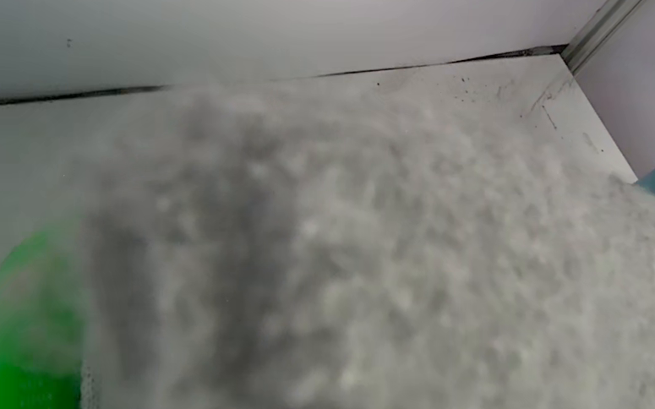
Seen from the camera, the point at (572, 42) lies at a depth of 75.5 cm.
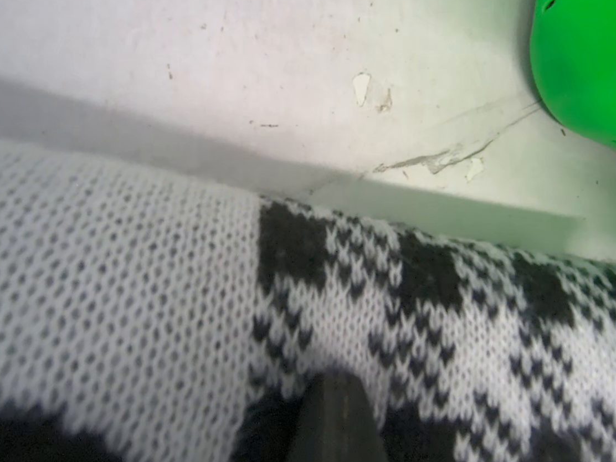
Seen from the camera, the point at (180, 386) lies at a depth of 8.2 cm.
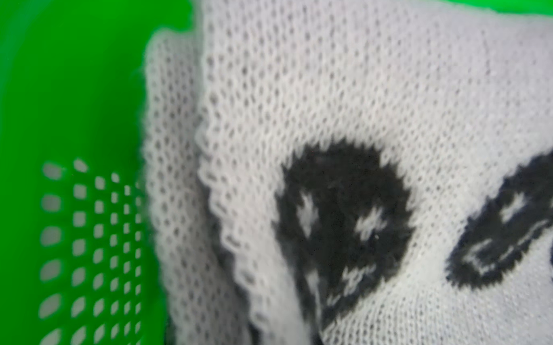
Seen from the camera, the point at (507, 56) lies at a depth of 8.9 cm.
